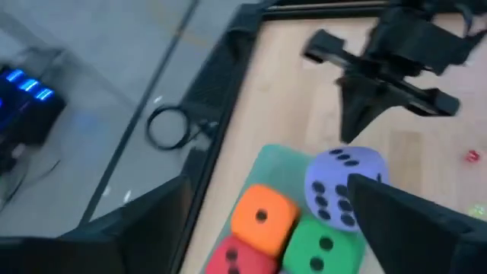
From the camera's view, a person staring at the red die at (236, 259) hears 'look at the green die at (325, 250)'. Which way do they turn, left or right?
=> Right.
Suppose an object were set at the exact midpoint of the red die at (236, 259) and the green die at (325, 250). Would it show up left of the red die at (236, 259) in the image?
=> No.
